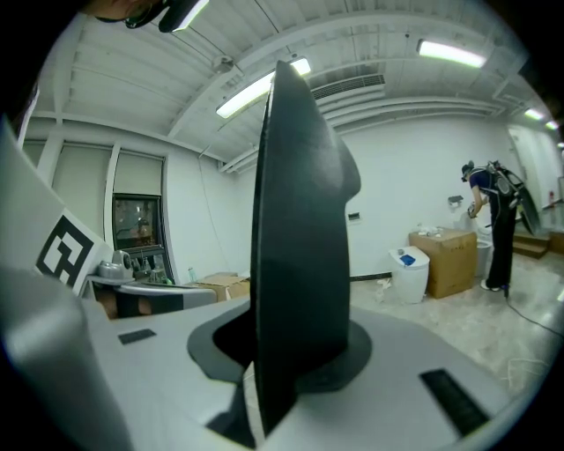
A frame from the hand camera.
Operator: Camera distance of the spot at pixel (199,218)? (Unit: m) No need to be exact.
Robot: 2.0 metres
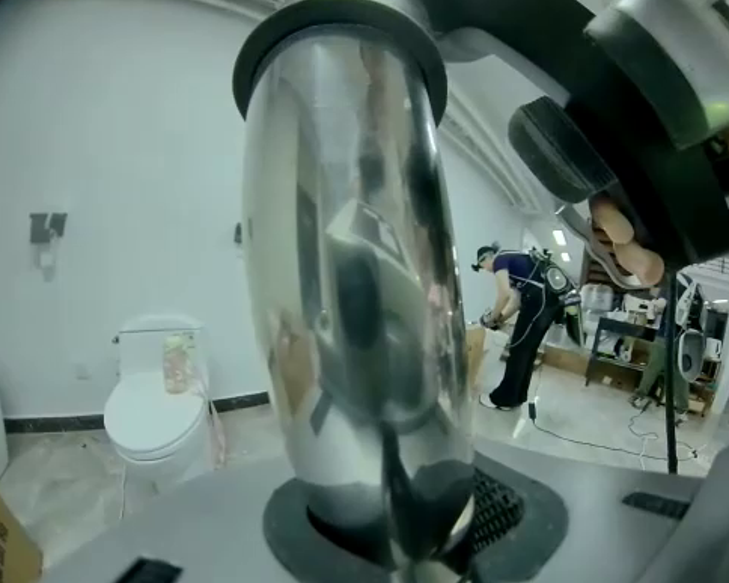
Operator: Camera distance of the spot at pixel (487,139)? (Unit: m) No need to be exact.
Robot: 2.0 metres
